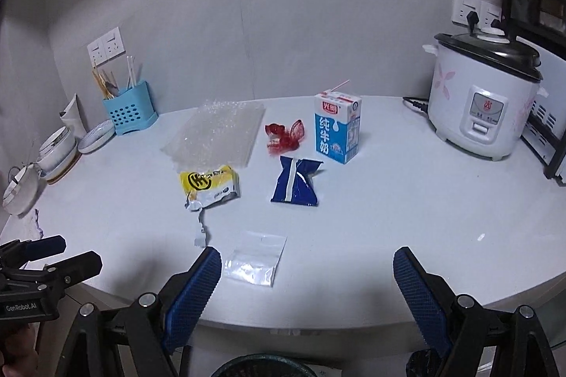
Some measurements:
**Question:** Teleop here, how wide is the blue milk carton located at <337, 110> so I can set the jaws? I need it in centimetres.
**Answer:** 7.2 cm

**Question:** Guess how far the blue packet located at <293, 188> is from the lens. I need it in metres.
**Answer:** 0.345 m

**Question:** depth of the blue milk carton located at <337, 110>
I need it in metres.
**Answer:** 0.349 m

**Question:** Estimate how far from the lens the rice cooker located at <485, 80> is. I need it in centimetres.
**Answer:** 29.3 cm

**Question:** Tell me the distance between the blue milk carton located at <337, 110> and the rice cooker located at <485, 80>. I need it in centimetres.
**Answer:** 26.3 cm

